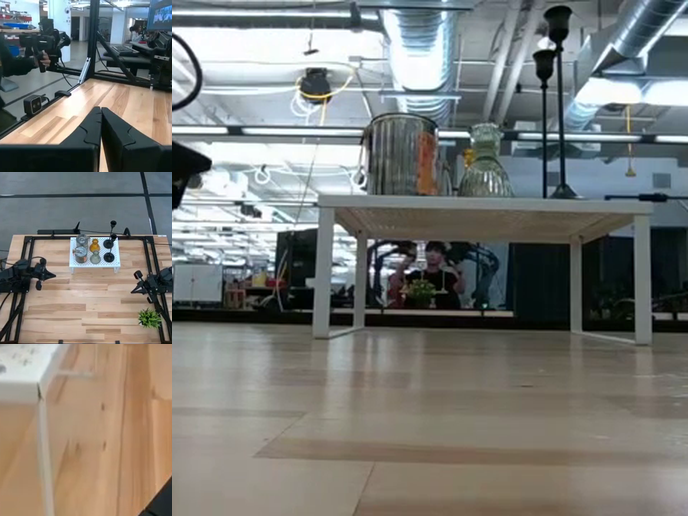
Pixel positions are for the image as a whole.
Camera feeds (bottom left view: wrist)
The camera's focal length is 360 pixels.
[request] what depth is the spot at pixel (86, 425) at
Use millimetres. Digits only.
[reply] 443
[request] Along the viewing direction, how far away is the spot at pixel (66, 470) in millimetres? Digits only.
[reply] 374
[request] Give the 3D distance separating the spot at pixel (86, 425) and the spot at pixel (115, 481). Use millimetres. Digits only.
[reply] 107
[request] Based on this photo, what's the distance between the spot at pixel (82, 434) and the spot at pixel (2, 432) in millimetres? Digits only.
[reply] 87
[request] what is distance of the spot at pixel (115, 481) to the camera
Use millimetres. Digits only.
[reply] 356
[request] The spot at pixel (82, 434) — depth in millimetres? Digits only.
[reply] 425
[request] Depth check: which is nearer the camera, the spot at pixel (112, 347) or the spot at pixel (2, 432)?
[reply] spot at pixel (2, 432)
